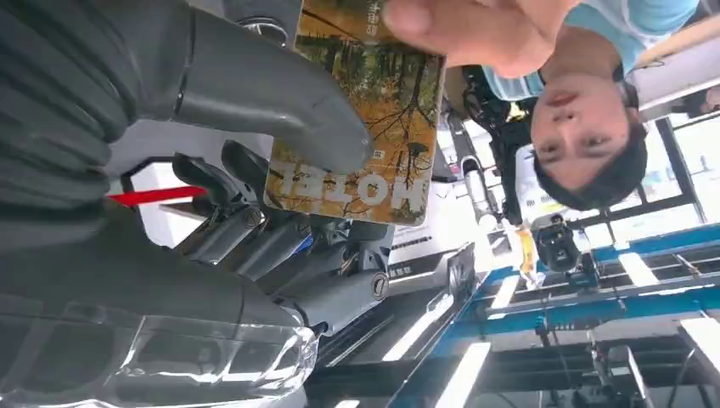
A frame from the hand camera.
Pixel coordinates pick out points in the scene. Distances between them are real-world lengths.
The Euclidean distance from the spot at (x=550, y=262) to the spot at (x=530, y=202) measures 0.37 meters.
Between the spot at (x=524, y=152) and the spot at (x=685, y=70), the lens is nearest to the spot at (x=524, y=152).
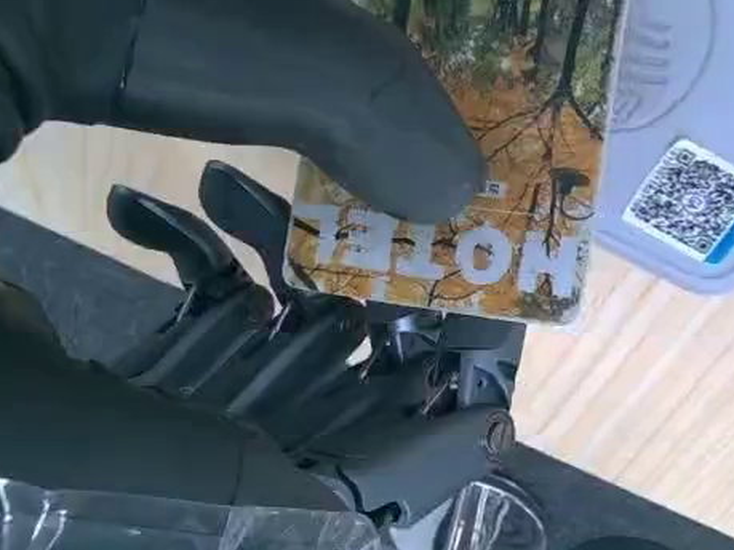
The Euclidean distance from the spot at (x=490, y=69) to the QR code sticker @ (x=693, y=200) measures 0.06 meters.
